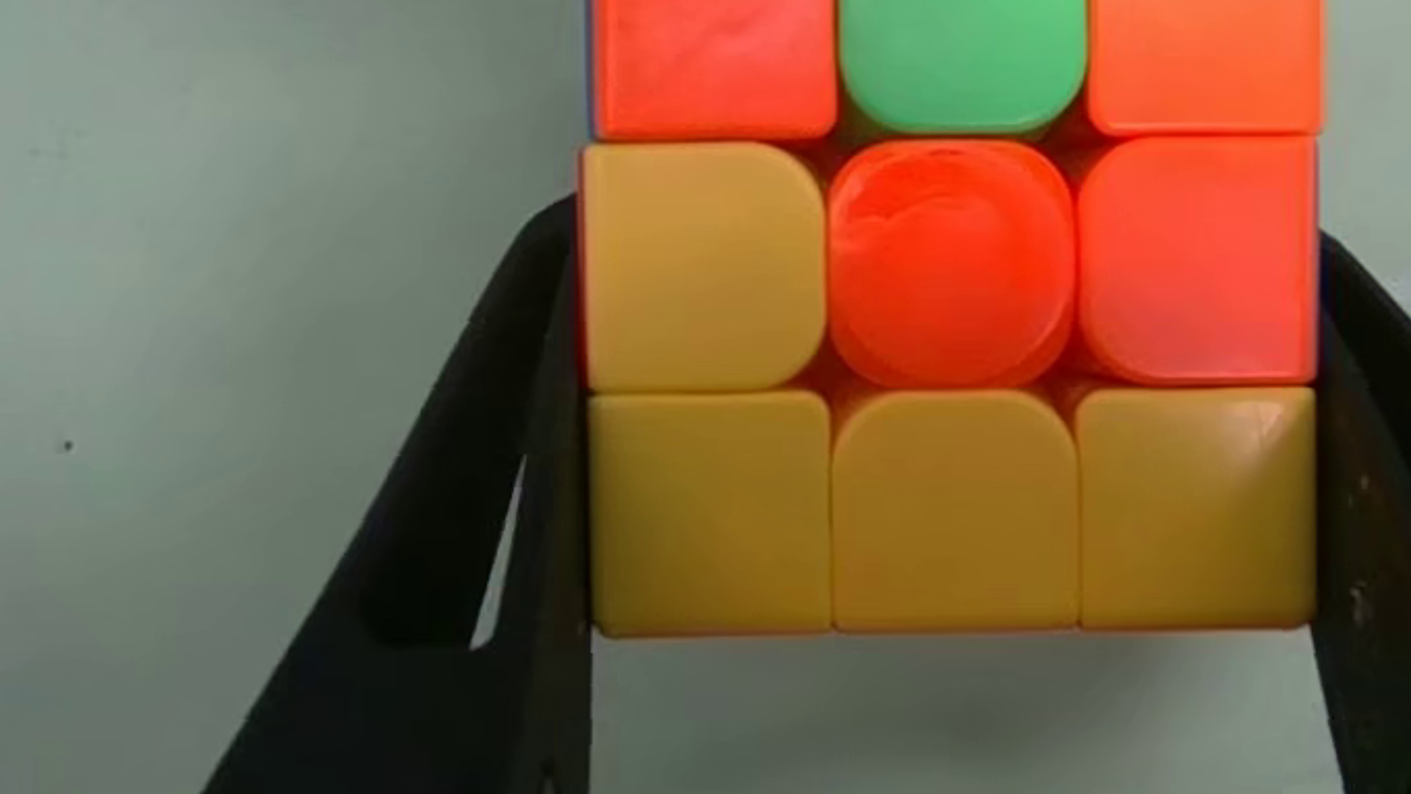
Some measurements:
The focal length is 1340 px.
For a two-finger grasp, how wide is the puzzle cube? (Unit: metres) Number only. -> 0.020
Kindly provide the distance between the tray seen at (9,150) and the puzzle cube seen at (954,264). (Unit: metres) Number only. -> 0.136
Depth of the puzzle cube from the viewer? (Unit: metres) Number only. -> 0.111
